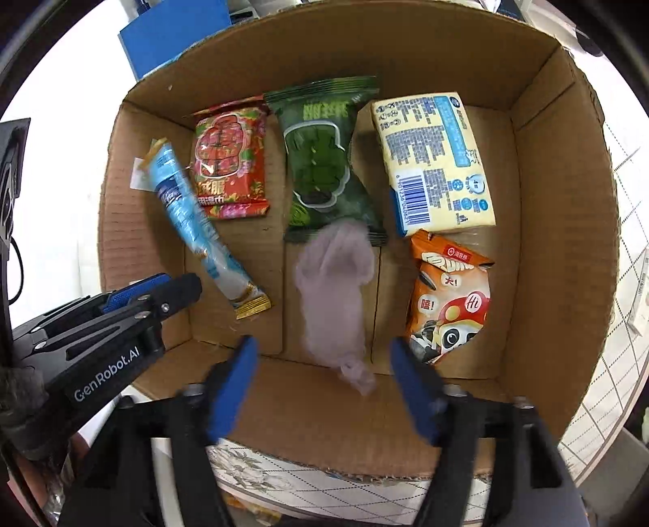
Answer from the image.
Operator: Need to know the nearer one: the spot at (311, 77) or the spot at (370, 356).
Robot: In this photo, of the spot at (311, 77) and the spot at (370, 356), the one closer to the camera is the spot at (311, 77).
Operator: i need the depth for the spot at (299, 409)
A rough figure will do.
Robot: Measured from the camera, the spot at (299, 409) is 151 mm away.
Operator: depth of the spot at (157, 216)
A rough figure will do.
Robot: The scene depth at the spot at (157, 216) is 194 mm.
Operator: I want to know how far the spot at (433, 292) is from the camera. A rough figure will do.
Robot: The spot at (433, 292) sits 134 mm from the camera.
